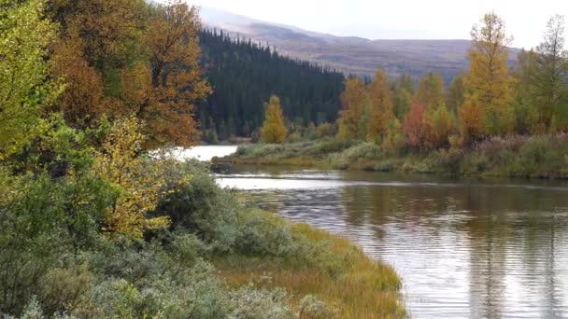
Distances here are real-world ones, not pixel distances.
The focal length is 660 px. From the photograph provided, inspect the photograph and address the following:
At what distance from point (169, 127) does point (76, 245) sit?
606 inches

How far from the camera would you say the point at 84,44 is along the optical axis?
26.9 metres

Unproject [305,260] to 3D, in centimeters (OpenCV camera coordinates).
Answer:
(70, 324, 2122)

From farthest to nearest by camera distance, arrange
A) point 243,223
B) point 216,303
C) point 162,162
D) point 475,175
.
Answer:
point 475,175 > point 243,223 > point 162,162 > point 216,303

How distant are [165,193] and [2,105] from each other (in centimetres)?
647

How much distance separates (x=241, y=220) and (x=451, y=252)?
8792 mm

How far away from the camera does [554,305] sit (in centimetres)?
1856

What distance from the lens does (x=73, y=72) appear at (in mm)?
24172

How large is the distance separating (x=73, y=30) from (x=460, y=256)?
17.8 m

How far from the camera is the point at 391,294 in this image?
1870 cm

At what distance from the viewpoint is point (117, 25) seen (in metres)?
28.0

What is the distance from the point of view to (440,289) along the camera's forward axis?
66.9 ft

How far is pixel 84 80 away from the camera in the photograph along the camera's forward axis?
2467cm

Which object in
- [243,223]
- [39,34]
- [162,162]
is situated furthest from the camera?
[243,223]

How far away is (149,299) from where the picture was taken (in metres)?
10.5

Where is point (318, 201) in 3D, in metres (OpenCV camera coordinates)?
(2.48, 3.09, 48.28)

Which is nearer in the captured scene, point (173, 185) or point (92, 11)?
point (173, 185)

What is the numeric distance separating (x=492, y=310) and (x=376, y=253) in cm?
915

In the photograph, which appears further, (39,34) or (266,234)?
(266,234)

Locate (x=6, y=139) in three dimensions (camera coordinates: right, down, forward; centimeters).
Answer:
(-539, -39, 1288)

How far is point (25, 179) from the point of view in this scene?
14.2 meters

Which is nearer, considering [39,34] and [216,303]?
[216,303]

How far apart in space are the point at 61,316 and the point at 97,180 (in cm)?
642
